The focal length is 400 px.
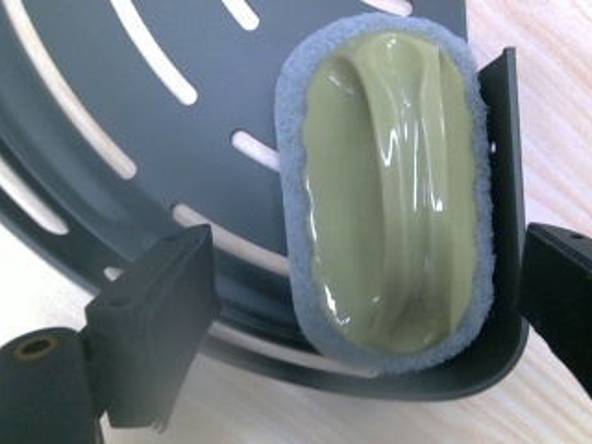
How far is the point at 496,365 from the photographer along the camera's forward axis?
139 millimetres

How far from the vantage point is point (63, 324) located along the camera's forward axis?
0.18 m

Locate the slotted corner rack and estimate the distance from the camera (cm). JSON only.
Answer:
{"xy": [78, 139], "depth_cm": 17.6}

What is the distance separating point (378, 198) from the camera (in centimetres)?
13.5

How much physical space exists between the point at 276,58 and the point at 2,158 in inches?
4.78

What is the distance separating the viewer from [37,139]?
0.18m

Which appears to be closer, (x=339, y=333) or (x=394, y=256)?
(x=394, y=256)

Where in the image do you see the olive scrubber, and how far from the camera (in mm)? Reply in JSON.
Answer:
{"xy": [387, 185], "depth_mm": 123}

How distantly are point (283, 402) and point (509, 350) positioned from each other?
0.330 ft

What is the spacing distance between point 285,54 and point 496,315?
0.447 ft

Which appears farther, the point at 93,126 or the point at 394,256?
the point at 93,126

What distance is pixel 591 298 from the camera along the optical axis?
0.228ft

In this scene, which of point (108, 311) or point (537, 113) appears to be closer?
point (108, 311)

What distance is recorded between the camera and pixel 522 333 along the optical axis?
136 millimetres

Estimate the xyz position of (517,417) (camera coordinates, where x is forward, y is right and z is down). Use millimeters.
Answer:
(183, 106, 93)

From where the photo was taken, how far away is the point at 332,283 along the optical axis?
5.79 inches

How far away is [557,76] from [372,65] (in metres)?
0.10

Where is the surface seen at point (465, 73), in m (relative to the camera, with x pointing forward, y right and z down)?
(0.145, 0.064, -0.056)

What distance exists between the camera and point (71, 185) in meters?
0.18
